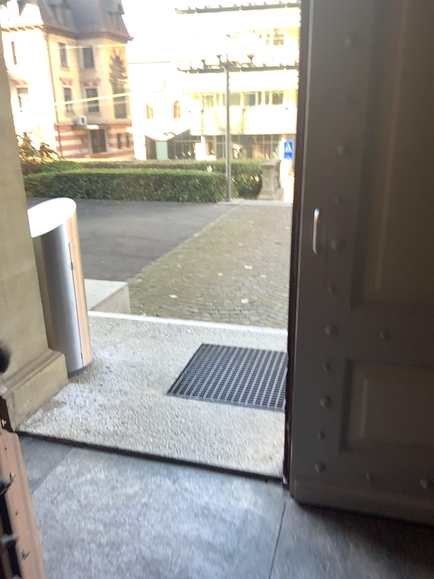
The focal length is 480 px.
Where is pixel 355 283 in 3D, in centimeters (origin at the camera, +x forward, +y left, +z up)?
(162, -47, 0)

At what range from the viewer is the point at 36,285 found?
256cm

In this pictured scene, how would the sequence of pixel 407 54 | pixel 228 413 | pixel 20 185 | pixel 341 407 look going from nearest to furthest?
pixel 407 54
pixel 341 407
pixel 20 185
pixel 228 413

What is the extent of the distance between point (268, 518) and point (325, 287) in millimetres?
961

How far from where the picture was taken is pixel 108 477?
7.01ft

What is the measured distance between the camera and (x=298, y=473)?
1890 millimetres

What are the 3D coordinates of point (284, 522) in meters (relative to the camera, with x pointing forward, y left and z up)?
(1.87, -0.27, -0.93)

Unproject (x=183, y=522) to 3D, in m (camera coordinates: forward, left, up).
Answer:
(1.89, 0.13, -0.94)

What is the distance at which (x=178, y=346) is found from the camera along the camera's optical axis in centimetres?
350

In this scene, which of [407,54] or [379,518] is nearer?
[407,54]

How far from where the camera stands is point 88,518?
192cm

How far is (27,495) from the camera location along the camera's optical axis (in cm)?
107

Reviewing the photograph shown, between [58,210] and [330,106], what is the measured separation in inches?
68.3

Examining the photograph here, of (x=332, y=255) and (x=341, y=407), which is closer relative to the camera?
(x=332, y=255)

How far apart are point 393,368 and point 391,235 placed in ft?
1.55

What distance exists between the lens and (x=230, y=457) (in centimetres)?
224

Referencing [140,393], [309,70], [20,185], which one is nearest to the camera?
[309,70]

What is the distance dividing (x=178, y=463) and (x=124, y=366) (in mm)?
1078

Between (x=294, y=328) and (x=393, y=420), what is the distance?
480 mm

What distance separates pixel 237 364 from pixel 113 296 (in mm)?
1746

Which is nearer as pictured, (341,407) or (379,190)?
(379,190)

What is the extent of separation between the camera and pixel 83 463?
7.30 feet

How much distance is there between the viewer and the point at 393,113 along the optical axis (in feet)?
4.69
